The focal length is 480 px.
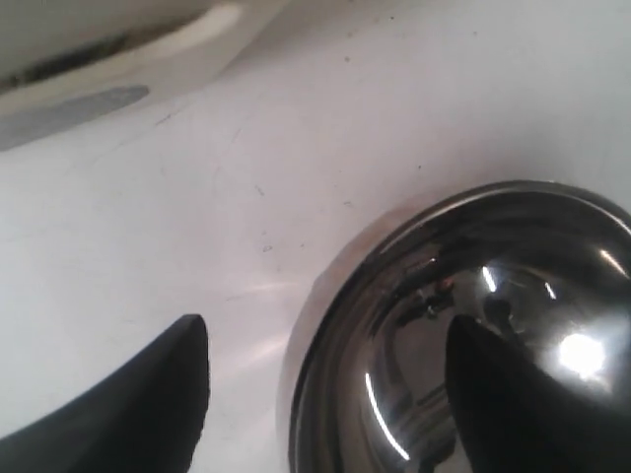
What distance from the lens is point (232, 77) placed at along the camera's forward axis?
15.8cm

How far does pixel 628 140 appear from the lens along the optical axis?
20.6 cm

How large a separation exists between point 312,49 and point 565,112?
10.7cm

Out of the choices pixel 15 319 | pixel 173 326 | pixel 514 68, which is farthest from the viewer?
pixel 514 68

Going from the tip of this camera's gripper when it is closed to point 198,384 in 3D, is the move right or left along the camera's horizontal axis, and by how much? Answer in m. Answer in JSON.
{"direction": "left", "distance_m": 0.027}

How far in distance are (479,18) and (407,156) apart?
5.8cm

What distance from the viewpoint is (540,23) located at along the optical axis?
0.19 meters

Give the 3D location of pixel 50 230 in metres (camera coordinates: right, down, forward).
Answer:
(-0.078, 0.005, 0.146)

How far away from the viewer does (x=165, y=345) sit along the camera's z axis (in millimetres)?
96

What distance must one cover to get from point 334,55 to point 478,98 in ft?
0.19

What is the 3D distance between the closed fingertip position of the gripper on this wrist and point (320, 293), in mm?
51

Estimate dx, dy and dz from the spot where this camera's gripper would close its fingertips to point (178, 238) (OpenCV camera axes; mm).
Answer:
(-45, -24, 37)

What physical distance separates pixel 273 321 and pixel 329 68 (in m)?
0.09

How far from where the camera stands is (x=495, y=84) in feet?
0.61

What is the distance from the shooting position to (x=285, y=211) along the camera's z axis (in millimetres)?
166

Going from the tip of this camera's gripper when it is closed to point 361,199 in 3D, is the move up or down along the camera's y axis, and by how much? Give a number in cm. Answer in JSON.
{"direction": "up", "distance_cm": 3.7}

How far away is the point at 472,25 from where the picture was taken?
0.18m

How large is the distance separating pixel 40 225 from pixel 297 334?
8.8 cm

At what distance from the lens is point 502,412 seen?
0.259 feet

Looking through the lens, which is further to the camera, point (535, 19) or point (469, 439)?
point (535, 19)

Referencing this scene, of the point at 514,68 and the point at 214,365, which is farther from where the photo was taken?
the point at 514,68

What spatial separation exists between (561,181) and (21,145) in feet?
0.63

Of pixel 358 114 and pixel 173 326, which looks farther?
pixel 358 114

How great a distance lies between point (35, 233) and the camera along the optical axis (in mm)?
145

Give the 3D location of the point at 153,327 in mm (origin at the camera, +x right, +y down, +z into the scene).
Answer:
(-52, 36, 156)

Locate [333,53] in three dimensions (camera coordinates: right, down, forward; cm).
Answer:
(0.7, -5.5, 16.7)

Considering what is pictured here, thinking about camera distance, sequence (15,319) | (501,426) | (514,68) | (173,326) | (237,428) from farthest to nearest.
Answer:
(514,68), (237,428), (15,319), (173,326), (501,426)
